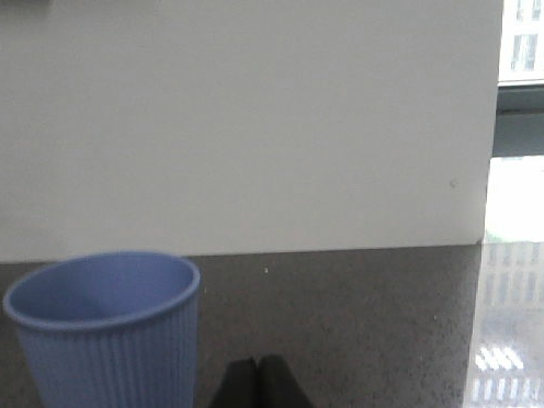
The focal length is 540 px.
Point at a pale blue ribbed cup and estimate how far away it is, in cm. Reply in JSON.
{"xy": [106, 323], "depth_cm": 20.3}
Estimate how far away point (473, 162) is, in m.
0.539
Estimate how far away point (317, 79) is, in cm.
51.5
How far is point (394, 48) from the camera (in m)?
0.502
